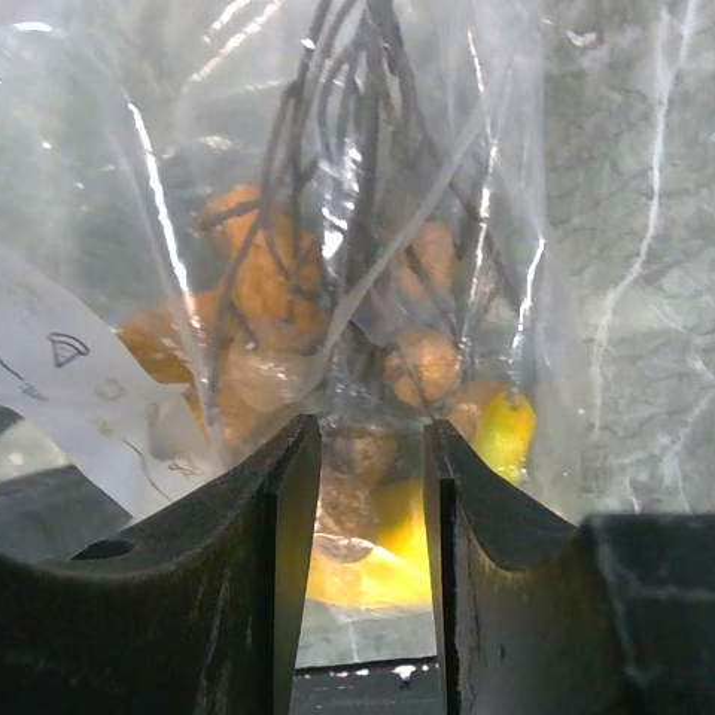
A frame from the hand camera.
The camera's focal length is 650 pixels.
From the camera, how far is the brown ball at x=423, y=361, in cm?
The depth is 17.1cm.

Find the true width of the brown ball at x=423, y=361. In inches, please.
0.8in or so.

